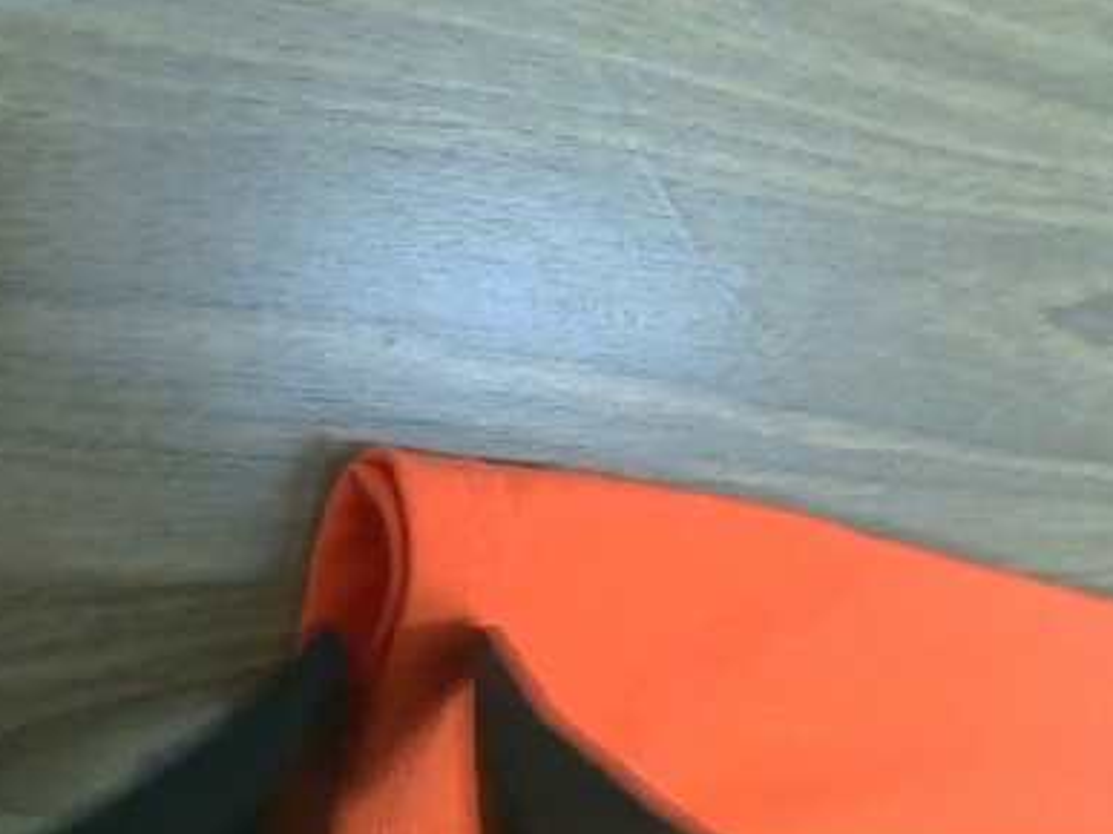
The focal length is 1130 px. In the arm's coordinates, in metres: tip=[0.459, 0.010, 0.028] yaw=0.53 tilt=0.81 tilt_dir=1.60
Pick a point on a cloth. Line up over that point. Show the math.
Cloth: pixel (821, 683)
Where the gripper would land: (396, 627)
Gap right in the picture ≈ 0.087 m
Gap up in the picture ≈ -0.026 m
Picture right, in the arm's axes = (cos(yaw), sin(yaw)) = (cos(0.53), sin(0.53)) = (0.863, 0.506)
Picture up, in the arm's axes = (-sin(yaw), cos(yaw)) = (-0.506, 0.863)
Move = gap right · picture right + gap up · picture up = 0.087 · (0.863, 0.506) + (-0.026) · (-0.506, 0.863) = (0.088, 0.022) m
Target = tip + move = (0.459, 0.010) + (0.088, 0.022) = (0.547, 0.032) m
Length of the move = √(0.088² + 0.022²) = 0.091 m
Lined up before the move (within 0.02 m)? 0.091 ≥ 0.02, so no
